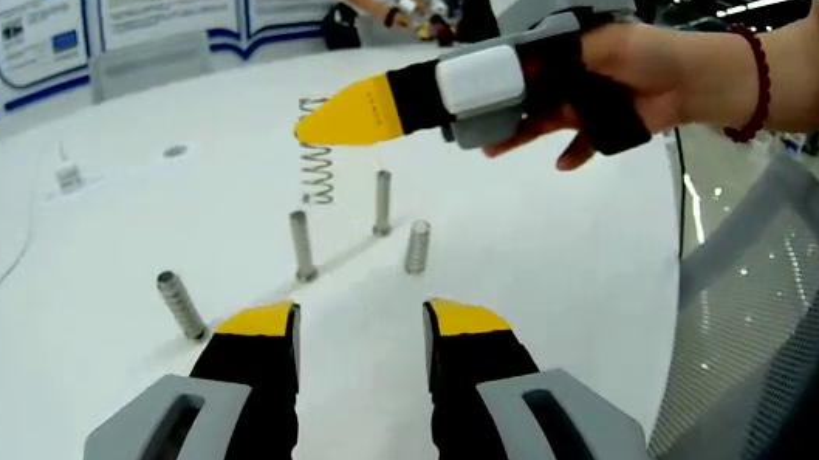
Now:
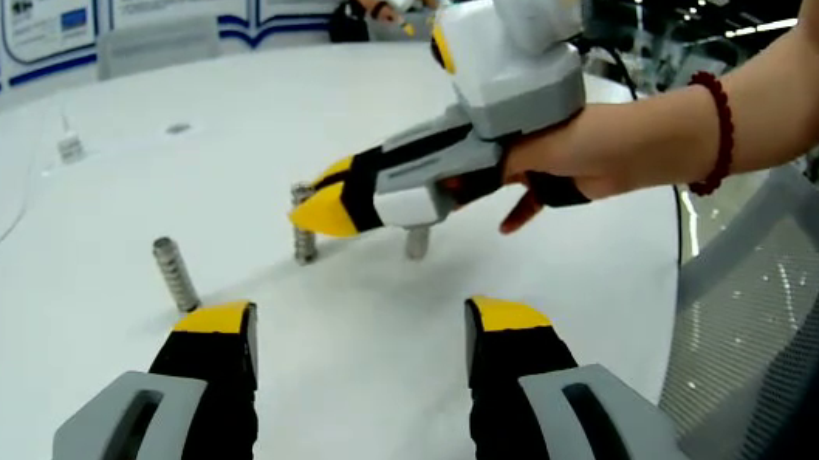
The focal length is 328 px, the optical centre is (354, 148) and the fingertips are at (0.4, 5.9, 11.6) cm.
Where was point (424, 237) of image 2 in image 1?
[424, 248]
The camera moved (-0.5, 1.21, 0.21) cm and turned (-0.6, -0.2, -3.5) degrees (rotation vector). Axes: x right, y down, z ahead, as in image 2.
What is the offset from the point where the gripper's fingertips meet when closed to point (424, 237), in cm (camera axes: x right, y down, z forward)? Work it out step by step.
Match in image 1: (424, 248)
Lens distortion: too large to triangulate
Depth by eye ≈ 23.8 cm
Right of the camera ≈ 5.3 cm
Down from the camera ≈ 6.8 cm
Offset = (right, down, depth) - fingertips = (5.3, 6.8, 23.8) - (0.4, 5.9, 11.6) = (4.9, 0.9, 12.2) cm
Between the fingers? no
